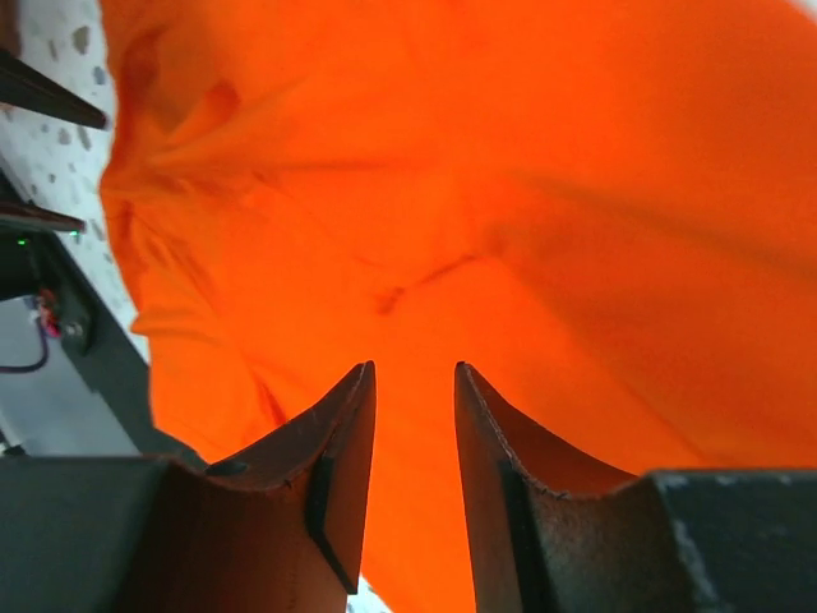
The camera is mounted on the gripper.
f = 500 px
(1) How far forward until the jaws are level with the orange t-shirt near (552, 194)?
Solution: approximately 0.058 m
